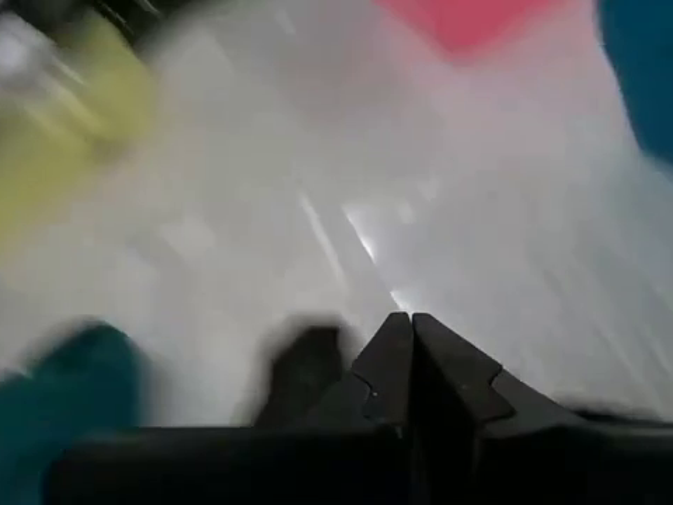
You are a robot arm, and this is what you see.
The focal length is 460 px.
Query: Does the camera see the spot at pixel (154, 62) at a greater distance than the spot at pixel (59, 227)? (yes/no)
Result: Yes.
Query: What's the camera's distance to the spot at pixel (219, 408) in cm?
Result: 19.3
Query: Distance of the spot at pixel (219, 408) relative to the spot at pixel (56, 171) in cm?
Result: 36.7
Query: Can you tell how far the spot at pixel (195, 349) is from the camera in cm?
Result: 22.1
